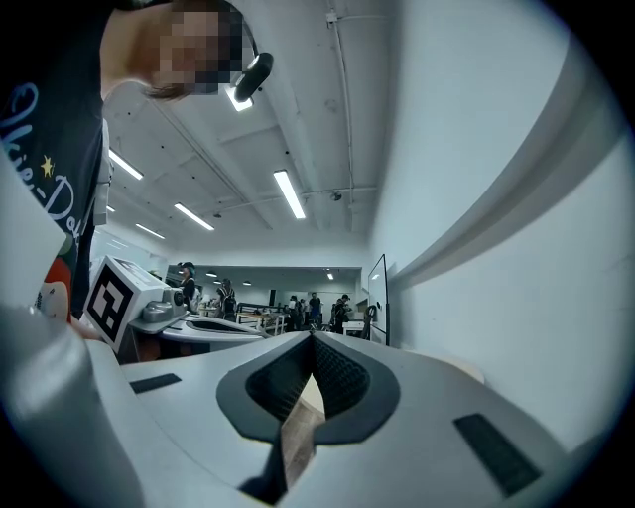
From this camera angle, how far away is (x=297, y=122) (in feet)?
5.188

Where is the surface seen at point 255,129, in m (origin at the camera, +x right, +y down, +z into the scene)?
(-0.872, -1.871, 1.716)

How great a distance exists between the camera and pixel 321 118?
1560 millimetres

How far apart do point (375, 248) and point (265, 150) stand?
103.10 inches

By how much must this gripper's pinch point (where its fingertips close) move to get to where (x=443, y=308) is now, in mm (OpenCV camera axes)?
(956, 329, 766)

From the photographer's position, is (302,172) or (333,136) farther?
(302,172)

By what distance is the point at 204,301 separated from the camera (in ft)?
10.720

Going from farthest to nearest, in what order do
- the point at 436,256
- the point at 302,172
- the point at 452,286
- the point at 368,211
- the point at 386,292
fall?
the point at 368,211 → the point at 302,172 → the point at 386,292 → the point at 436,256 → the point at 452,286

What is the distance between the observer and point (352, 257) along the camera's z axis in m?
3.692

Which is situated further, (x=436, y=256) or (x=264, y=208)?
(x=264, y=208)

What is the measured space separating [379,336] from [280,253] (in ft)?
10.284

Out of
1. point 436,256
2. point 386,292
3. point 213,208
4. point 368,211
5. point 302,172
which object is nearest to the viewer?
point 436,256

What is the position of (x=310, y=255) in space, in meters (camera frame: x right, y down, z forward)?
(-0.125, -0.027, 3.876)

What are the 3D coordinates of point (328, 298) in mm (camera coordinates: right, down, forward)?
(456, 1352, 4726)

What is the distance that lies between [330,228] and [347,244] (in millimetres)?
650

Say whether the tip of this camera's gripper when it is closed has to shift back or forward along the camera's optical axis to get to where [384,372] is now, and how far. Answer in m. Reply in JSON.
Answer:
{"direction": "back", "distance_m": 0.051}

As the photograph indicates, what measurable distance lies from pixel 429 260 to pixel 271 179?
291.4cm

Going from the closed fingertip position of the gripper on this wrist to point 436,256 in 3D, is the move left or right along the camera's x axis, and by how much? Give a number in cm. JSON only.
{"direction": "right", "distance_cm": 96.8}

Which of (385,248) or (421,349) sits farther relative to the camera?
(385,248)

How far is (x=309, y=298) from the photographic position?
4624mm

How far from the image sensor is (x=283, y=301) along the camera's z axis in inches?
181.52

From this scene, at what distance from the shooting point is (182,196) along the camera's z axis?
3.114 m

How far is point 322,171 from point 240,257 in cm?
329.7

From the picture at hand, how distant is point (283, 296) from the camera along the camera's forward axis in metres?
4.656

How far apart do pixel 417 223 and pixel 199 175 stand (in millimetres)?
3974

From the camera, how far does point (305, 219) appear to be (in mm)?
3904

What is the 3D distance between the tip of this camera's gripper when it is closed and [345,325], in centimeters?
304.4
